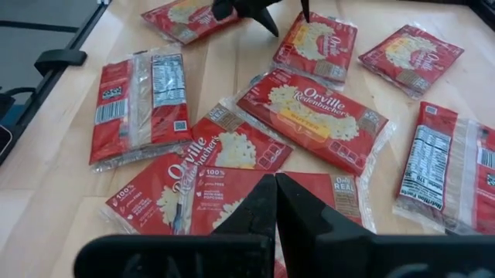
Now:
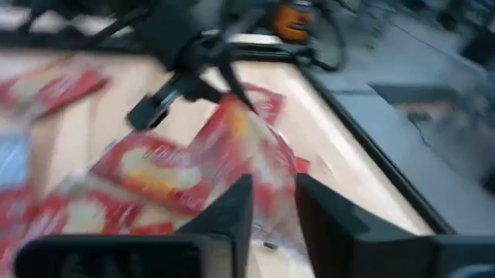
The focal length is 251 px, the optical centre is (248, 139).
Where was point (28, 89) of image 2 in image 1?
[180, 15]
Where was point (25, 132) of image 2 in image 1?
[180, 56]
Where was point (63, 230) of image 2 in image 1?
[218, 159]
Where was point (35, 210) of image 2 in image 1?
[191, 135]
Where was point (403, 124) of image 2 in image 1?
out of view
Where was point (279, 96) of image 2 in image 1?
[454, 48]
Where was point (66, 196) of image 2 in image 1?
[218, 124]
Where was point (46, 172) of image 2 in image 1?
[197, 98]
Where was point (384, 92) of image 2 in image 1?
out of view
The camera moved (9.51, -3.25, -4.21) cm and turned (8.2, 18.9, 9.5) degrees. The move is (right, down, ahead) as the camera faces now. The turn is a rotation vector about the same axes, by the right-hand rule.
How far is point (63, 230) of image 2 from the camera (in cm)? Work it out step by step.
Same point in image 1: (218, 159)
Lens distortion: small
With the camera's turn undone = (218, 159) rotated by (-8.2, -18.9, -9.5) degrees = (133, 213)
Shift in x = 133 − 63 = 70 px
Pixels from centre = 133 − 248 = -115 px
Depth = (focal length × move right − pixels from centre × move ahead) / shift = (251 × 9.51 − (-115) × (-4.21)) / 70 = (2387.01 − 484.15) / 70 = 1902.86 / 70 = 27.2 cm
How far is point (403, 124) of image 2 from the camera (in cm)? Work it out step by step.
Same point in image 1: out of view, so can't triangulate
Depth by eye ≈ 226.4 cm
